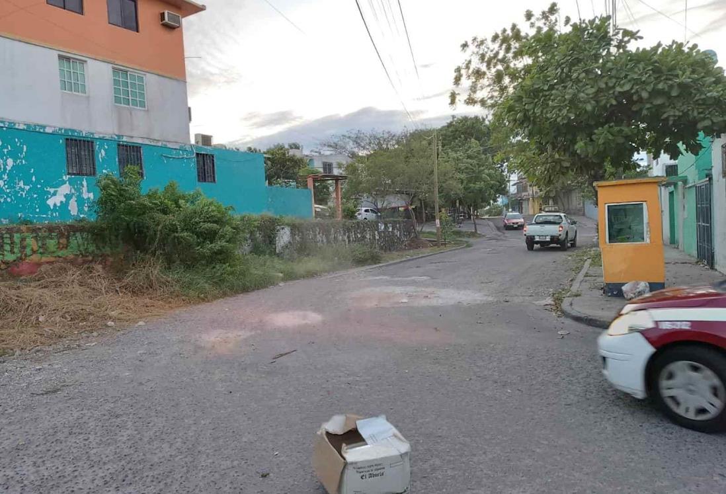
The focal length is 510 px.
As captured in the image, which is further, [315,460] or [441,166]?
[441,166]

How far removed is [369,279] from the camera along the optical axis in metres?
14.9

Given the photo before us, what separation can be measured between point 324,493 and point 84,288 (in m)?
8.94

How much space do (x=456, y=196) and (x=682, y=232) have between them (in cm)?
2061

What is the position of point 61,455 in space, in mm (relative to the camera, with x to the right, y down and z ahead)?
(-2203, 1525, 3699)

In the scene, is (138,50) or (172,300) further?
(138,50)

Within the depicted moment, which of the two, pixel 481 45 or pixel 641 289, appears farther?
pixel 481 45

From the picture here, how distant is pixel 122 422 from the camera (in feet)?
14.1

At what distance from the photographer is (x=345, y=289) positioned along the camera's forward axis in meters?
12.5

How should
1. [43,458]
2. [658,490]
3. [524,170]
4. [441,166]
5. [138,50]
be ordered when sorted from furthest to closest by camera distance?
[441,166] > [138,50] > [524,170] > [43,458] > [658,490]

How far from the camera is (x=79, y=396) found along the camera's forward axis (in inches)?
201

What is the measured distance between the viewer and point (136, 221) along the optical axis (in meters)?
11.8

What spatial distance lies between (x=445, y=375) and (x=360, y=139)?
36631 millimetres

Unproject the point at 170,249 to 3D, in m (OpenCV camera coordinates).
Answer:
(-4.60, 0.06, 12.09)

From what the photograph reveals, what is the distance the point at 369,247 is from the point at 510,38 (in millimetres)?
10564

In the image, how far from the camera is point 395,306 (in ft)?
32.0

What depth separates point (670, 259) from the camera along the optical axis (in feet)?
49.4

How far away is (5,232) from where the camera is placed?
10.2 metres

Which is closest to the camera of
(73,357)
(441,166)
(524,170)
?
(73,357)

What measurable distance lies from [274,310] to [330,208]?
1882 centimetres

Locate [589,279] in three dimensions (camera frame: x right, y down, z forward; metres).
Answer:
(5.27, 0.75, 11.80)

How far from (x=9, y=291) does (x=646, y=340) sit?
9771mm

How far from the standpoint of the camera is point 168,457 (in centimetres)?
360
